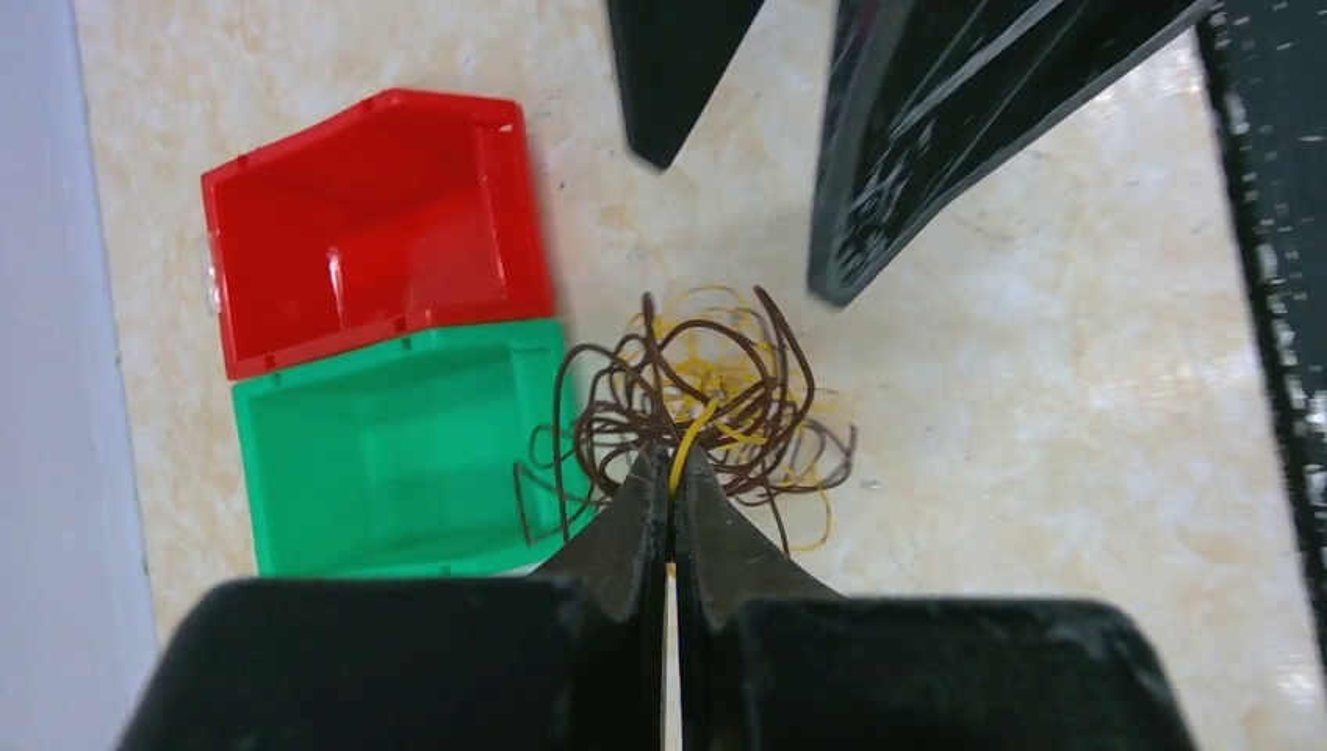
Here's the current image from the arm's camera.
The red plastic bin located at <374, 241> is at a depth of 43.2 cm.
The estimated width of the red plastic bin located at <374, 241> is 11.9 cm.
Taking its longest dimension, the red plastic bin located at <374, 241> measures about 18.3 cm.
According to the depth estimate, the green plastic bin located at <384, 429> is 43.0 cm from the camera.
